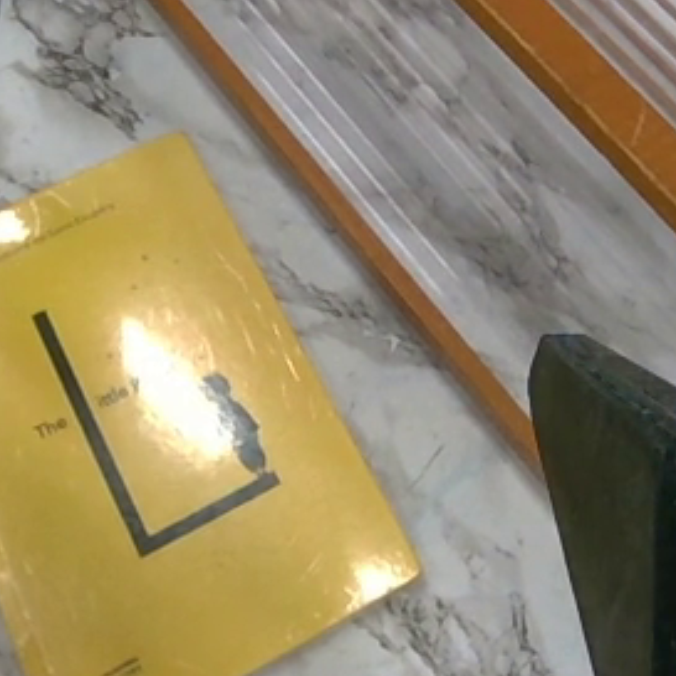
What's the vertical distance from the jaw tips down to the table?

25.8 centimetres.

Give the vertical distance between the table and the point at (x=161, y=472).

1.5 centimetres.

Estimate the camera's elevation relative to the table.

40.2 centimetres.

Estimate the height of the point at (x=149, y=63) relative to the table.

0.0 centimetres.

